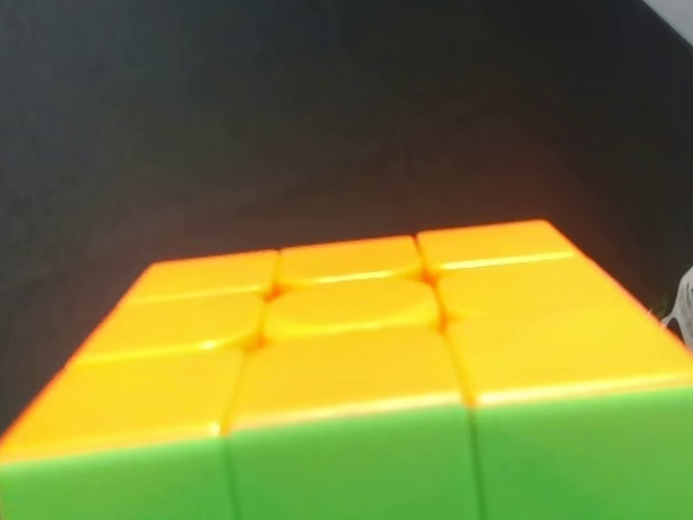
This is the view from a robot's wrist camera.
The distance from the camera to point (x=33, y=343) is 13.0in.
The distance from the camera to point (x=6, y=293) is 13.3in.
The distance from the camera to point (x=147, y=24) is 16.5in.
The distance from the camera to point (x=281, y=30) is 16.9in.
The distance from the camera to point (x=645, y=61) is 18.0in.
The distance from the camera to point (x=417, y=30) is 17.5in.
